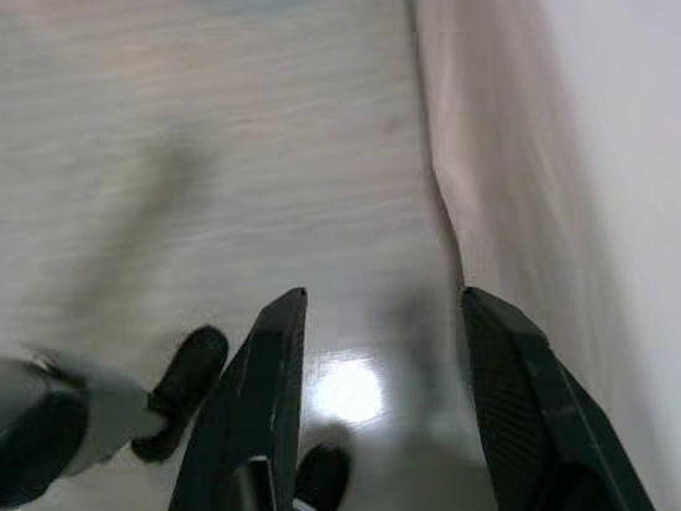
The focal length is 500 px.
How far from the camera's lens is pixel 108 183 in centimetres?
84.2

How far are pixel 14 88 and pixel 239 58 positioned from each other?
0.417 m

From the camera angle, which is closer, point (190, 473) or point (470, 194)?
point (190, 473)

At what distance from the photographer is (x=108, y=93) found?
875 millimetres

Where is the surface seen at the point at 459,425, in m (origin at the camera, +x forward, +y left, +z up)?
(0.665, -0.156, -0.222)

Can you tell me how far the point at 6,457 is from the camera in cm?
31.1

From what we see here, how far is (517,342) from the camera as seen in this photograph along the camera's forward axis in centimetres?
8.6

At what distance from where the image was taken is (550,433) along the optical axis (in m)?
0.072

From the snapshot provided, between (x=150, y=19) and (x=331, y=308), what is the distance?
63.2 centimetres

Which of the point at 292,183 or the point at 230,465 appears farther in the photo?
the point at 292,183

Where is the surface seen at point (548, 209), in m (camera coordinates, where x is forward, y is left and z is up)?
(0.339, -0.140, 0.031)

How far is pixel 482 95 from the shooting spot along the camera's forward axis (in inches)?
16.35

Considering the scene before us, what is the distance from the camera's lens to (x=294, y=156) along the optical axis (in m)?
0.821

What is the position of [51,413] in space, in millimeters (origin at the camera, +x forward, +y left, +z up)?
(329, 189, -103)

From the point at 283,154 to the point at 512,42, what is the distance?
520 mm

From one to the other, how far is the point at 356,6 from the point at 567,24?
24.80 inches

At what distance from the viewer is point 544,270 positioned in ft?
1.173

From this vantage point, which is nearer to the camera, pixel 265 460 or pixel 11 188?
pixel 265 460

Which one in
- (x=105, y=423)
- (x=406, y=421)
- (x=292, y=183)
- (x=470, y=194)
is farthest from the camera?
(x=292, y=183)

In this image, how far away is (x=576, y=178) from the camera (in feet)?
1.013

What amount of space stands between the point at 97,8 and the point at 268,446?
3.516ft

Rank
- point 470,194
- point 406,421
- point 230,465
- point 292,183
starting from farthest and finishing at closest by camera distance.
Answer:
point 292,183
point 406,421
point 470,194
point 230,465

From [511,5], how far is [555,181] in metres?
0.130
